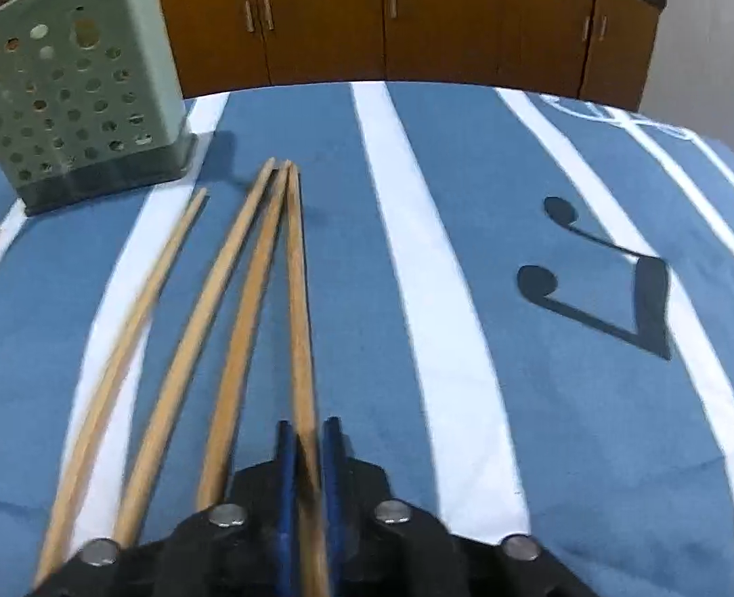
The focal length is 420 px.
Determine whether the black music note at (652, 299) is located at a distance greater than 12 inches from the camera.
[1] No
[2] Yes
1

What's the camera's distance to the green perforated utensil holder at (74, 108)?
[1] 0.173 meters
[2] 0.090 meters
1

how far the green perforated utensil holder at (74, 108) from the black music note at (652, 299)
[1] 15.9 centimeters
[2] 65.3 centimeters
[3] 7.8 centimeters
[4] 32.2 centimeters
4

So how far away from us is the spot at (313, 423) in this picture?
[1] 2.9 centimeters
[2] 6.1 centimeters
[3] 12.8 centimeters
3

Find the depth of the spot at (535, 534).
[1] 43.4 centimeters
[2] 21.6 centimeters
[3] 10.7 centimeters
3

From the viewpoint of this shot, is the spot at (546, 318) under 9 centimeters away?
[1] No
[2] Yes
1

